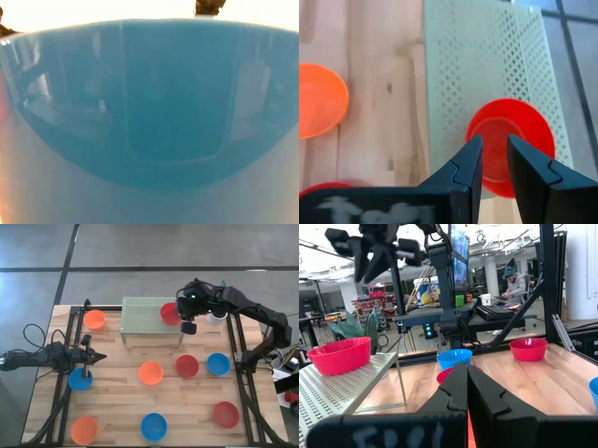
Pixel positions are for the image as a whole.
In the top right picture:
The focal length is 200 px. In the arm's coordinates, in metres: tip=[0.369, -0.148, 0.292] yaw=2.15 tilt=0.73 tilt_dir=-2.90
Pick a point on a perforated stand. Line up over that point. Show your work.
Perforated stand: at (487, 68)
Going straight down, the gripper lands at: (439, 169)
Error right in the picture ≈ 0.051 m
Error up in the picture ≈ 0.147 m
Picture right, in the arm's axes = (cos(yaw), sin(yaw)) = (cos(2.15), sin(2.15)) = (-0.547, 0.837)
Picture up, in the arm's axes = (-sin(yaw), cos(yaw)) = (-0.837, -0.547)
Move = error right × picture right + error up × picture up = 0.051 × (-0.547, 0.837) + 0.147 × (-0.837, -0.547) = (-0.151, -0.038) m
Goal = tip + move = (0.369, -0.148) + (-0.151, -0.038) = (0.218, -0.186) m
Length of the move = √((-0.151)² + (-0.038)²) = 0.156 m
Already lined up (within 0.02 m)? 0.156 ≥ 0.02, so no
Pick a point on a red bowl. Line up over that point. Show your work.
Red bowl: at (495, 138)
Going straight down, the gripper lands at: (439, 169)
Error right in the picture ≈ 0.062 m
Error up in the picture ≈ 0.037 m
Picture right, in the arm's axes = (cos(yaw), sin(yaw)) = (cos(2.15), sin(2.15)) = (-0.547, 0.837)
Picture up, in the arm's axes = (-sin(yaw), cos(yaw)) = (-0.837, -0.547)
Move = error right × picture right + error up × picture up = 0.062 × (-0.547, 0.837) + 0.037 × (-0.837, -0.547) = (-0.065, 0.032) m
Goal = tip + move = (0.369, -0.148) + (-0.065, 0.032) = (0.304, -0.116) m
Length of the move = √((-0.065)² + 0.032²) = 0.072 m
Already lined up (within 0.02 m)? 0.072 ≥ 0.02, so no
